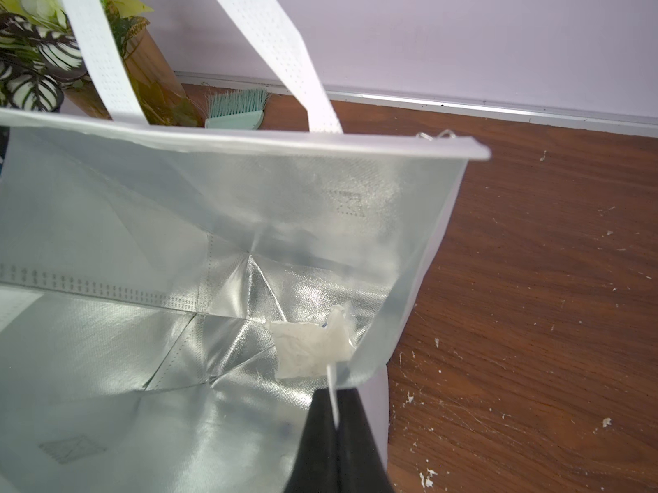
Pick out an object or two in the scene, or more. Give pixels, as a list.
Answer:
- crumpled whitish pouch (309, 350)
- delivery bag (215, 204)

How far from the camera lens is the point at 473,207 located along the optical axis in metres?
0.400

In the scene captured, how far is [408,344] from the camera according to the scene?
0.338m

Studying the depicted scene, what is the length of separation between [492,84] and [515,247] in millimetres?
250

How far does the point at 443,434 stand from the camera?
29.6 cm

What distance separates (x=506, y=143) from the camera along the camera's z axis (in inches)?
17.22

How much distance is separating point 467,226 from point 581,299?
0.473 feet

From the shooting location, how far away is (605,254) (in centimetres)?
34.3

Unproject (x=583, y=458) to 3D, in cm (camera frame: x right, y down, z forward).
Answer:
(24.4, 19.1, 27.0)

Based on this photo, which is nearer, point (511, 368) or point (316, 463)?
point (316, 463)

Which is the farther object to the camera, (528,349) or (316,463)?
(528,349)

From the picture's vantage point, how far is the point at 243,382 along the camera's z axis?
314 millimetres

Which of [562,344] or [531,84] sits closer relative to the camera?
[562,344]

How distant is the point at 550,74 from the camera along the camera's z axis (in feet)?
1.310

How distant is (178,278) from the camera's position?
267 millimetres

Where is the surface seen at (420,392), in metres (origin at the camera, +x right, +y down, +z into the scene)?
(0.103, 0.155, 0.315)

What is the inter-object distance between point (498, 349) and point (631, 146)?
347 millimetres

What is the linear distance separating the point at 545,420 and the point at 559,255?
7.11 inches
